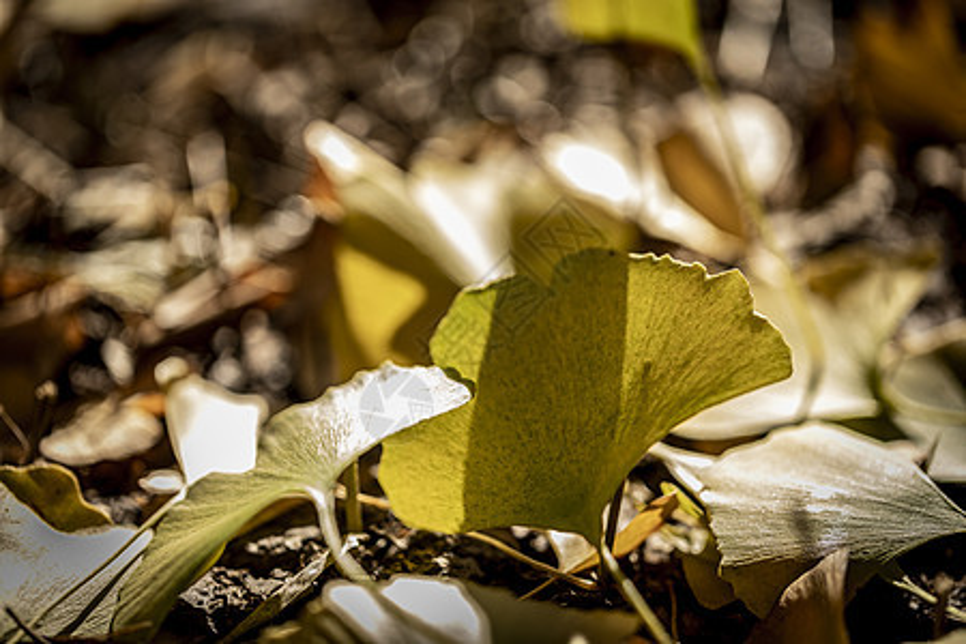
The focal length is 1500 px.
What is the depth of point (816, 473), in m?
0.22
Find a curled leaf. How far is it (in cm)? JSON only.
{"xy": [282, 475], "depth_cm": 20.5}
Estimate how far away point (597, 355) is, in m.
0.21
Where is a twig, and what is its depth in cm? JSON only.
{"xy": [533, 561], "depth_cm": 21.4}
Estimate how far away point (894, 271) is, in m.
0.30
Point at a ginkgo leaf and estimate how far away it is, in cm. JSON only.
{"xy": [574, 387], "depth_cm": 20.7}
